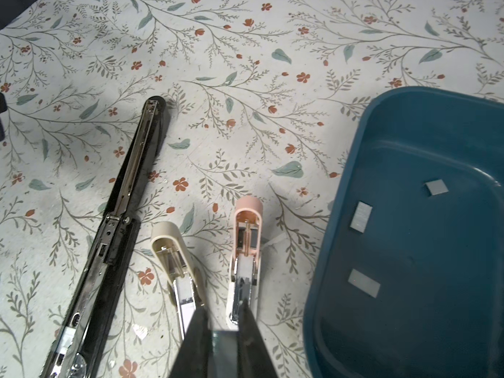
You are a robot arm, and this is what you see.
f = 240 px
Question: Starting from the centre of the picture, which direction leads toward the blue tray at (470, 328), right or left?
Answer: right

Question: If the hand sits mid-frame, which side of it, right or left, has less room to spare because of the blue tray at (470, 328)?
Answer: right

